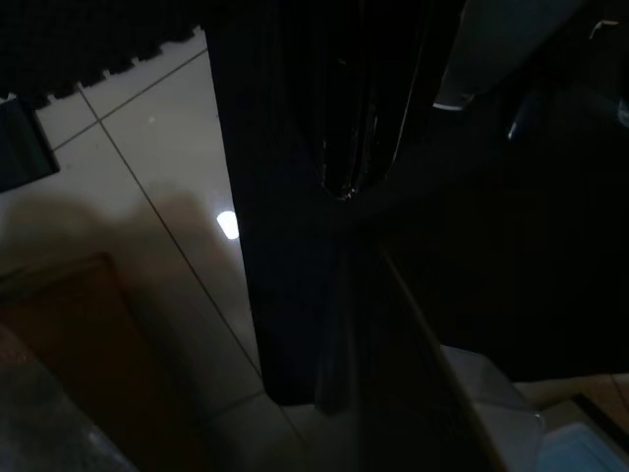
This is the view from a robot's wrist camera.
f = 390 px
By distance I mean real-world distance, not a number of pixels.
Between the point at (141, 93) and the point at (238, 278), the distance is 35 cm.
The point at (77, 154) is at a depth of 66 cm.
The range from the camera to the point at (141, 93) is 63 cm.
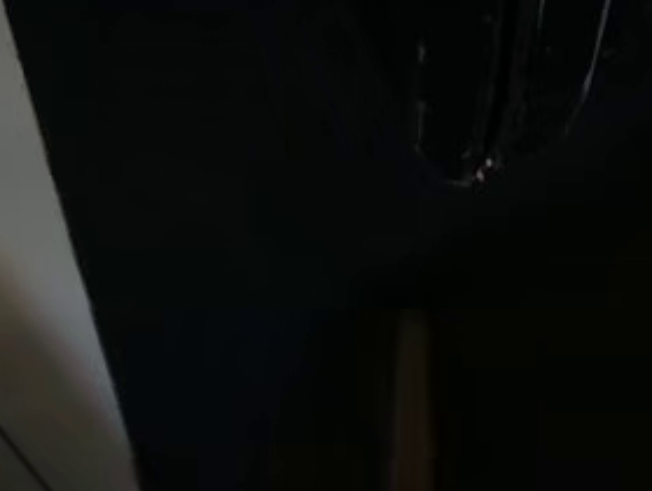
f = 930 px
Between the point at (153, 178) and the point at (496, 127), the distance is 59 cm.
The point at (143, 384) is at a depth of 69 cm.
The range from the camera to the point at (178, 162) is 66 cm.
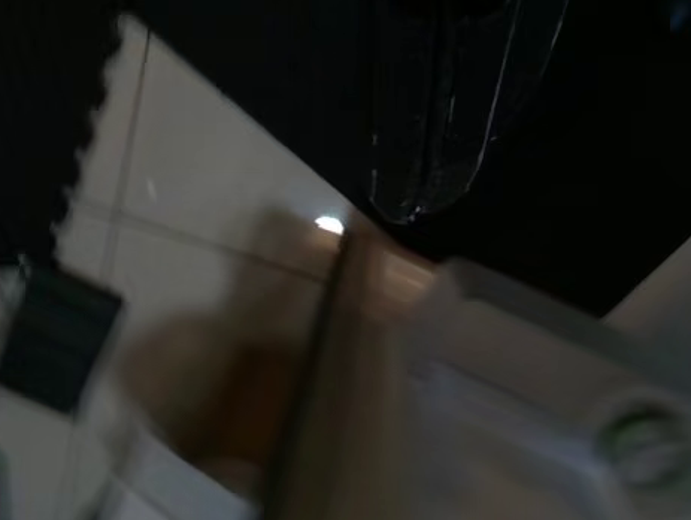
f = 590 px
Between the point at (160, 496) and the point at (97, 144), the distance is 46 cm.
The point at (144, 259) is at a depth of 79 cm.
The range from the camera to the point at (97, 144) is 74 cm.
